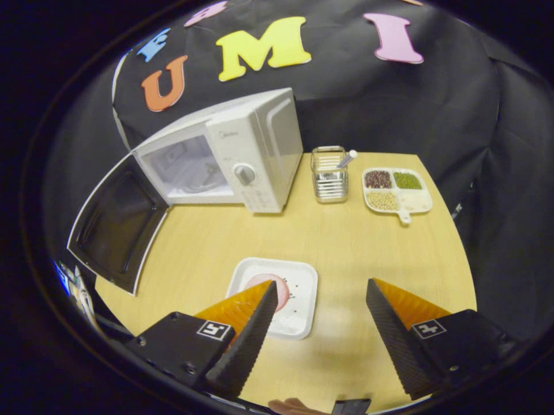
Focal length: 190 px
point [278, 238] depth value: 37 cm.
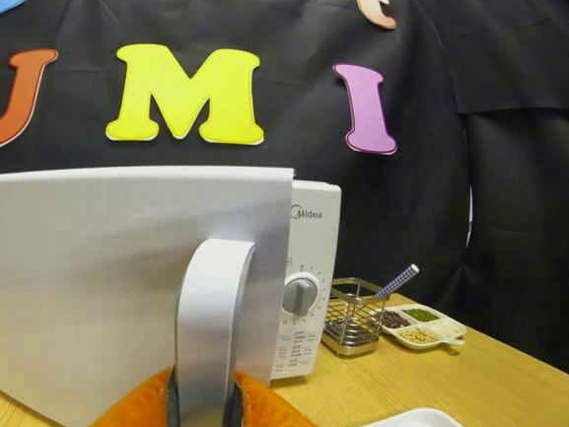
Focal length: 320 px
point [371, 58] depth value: 79 cm.
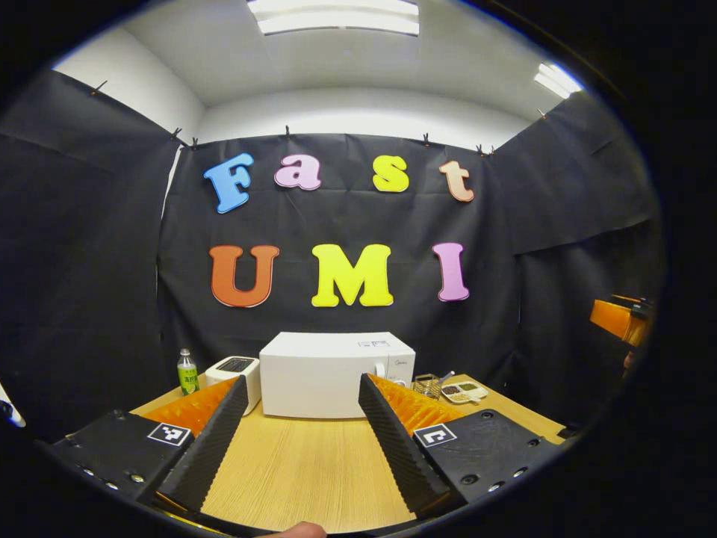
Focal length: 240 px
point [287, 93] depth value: 146 cm.
